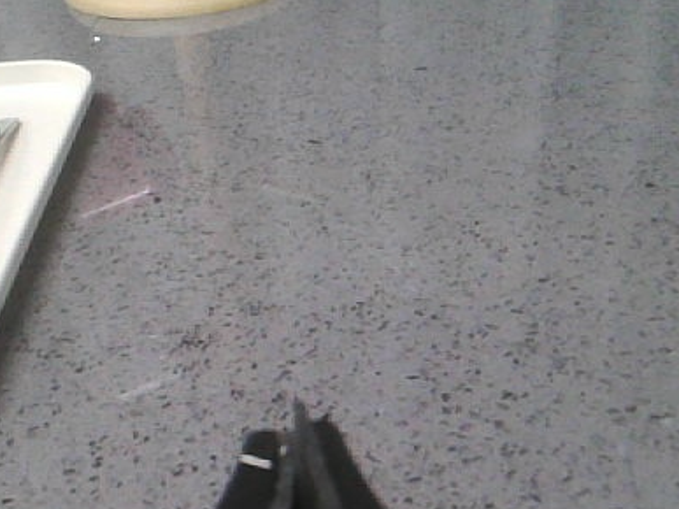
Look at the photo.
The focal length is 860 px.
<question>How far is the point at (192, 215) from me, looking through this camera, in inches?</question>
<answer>11.9 in</answer>
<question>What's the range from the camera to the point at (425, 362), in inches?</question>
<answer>9.0 in</answer>
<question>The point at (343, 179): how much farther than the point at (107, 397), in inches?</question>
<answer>3.8 in</answer>
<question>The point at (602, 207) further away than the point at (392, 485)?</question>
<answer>yes</answer>
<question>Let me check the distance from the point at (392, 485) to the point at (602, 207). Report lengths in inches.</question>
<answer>5.6 in</answer>
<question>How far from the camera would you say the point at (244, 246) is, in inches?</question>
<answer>11.1 in</answer>
